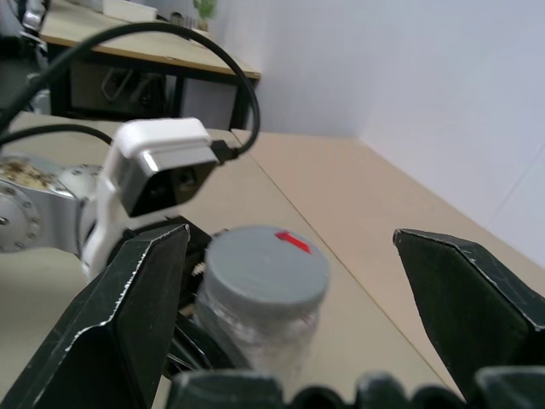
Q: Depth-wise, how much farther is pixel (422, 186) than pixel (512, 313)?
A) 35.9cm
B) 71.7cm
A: B
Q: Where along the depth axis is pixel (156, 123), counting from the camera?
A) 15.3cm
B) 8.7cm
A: A
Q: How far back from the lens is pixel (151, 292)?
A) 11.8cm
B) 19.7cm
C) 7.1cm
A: C
